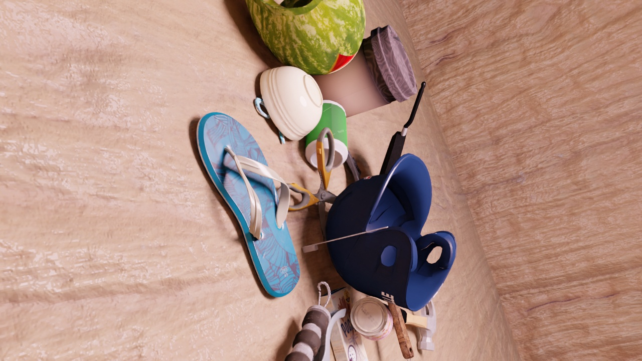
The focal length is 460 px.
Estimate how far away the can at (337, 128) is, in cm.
97.5
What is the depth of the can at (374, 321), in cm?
81.7
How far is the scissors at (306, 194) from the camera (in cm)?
87.1
